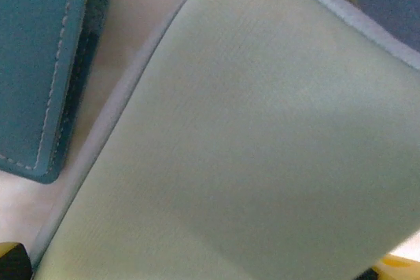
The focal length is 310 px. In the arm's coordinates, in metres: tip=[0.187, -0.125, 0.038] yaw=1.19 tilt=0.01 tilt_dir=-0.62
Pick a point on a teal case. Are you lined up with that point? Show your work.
Teal case: pixel (5, 60)
Where the gripper would land: (182, 261)
Gap right in the picture ≈ -0.047 m
Gap up in the picture ≈ 0.058 m
Picture right, in the arm's axes = (cos(yaw), sin(yaw)) = (cos(1.19), sin(1.19)) = (0.372, 0.928)
Picture up, in the arm's axes = (-sin(yaw), cos(yaw)) = (-0.928, 0.372)
Move = gap right × picture right + gap up × picture up = -0.047 × (0.372, 0.928) + 0.058 × (-0.928, 0.372) = (-0.071, -0.022) m
Target = tip + move = (0.187, -0.125) + (-0.071, -0.022) = (0.116, -0.147) m
Distance to move = √((-0.071)² + (-0.022)²) = 0.074 m
Lined up (within 0.02 m)? 0.074 ≥ 0.02, so no
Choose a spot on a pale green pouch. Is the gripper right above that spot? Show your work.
Pale green pouch: pixel (247, 154)
Where the gripper would land: (182, 261)
Gap right in the picture ≈ 0.014 m
Gap up in the picture ≈ 0.039 m
Picture right, in the arm's axes = (cos(yaw), sin(yaw)) = (cos(1.19), sin(1.19)) = (0.372, 0.928)
Picture up, in the arm's axes = (-sin(yaw), cos(yaw)) = (-0.928, 0.372)
Move = gap right × picture right + gap up × picture up = 0.014 × (0.372, 0.928) + 0.039 × (-0.928, 0.372) = (-0.031, 0.028) m
Target = tip + move = (0.187, -0.125) + (-0.031, 0.028) = (0.156, -0.097) m
Distance to move = √((-0.031)² + 0.028²) = 0.042 m
Lined up (within 0.02 m)? 0.042 ≥ 0.02, so no
